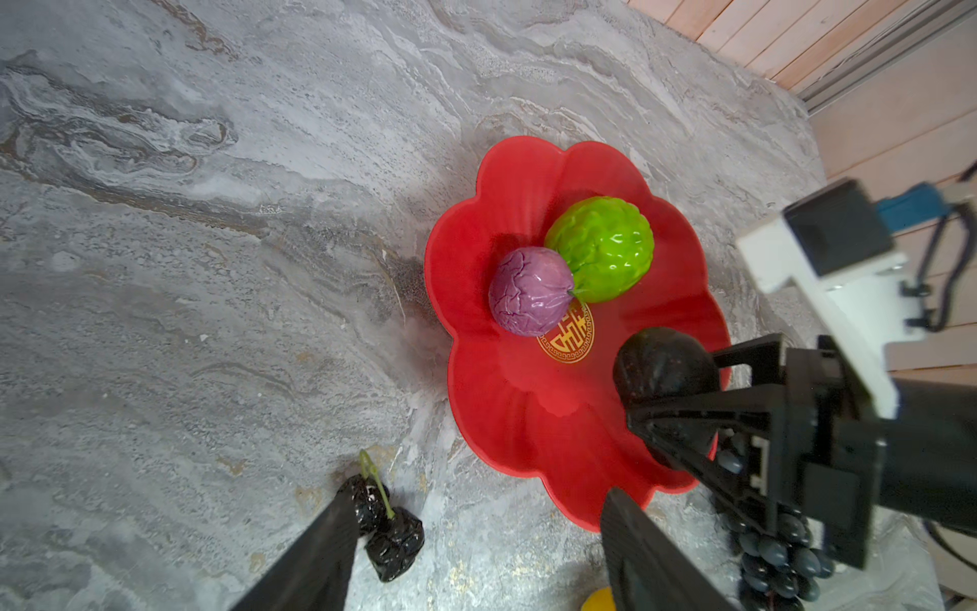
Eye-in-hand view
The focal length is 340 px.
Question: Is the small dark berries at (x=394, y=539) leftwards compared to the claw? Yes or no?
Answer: Yes

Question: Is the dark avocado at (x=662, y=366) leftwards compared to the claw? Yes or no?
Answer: No

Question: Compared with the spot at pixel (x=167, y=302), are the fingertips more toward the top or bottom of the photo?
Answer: Bottom

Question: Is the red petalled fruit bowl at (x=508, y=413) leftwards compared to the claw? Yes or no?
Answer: No

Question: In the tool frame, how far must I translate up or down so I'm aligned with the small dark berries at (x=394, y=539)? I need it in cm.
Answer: 9.4 centimetres down

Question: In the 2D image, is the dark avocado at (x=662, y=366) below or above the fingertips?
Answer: Above

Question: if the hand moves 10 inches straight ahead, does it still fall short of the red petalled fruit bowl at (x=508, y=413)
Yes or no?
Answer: No

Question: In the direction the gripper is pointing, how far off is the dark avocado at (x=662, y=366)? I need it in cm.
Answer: 10.9 centimetres

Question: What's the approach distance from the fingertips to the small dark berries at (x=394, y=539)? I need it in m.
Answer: 0.052 metres

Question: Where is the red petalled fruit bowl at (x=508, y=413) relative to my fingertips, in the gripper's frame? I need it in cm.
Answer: 2.2 centimetres right, 7.1 centimetres down, 11.7 centimetres forward

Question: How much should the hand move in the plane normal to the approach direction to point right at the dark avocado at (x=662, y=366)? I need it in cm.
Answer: 11.3 centimetres right, 3.1 centimetres down

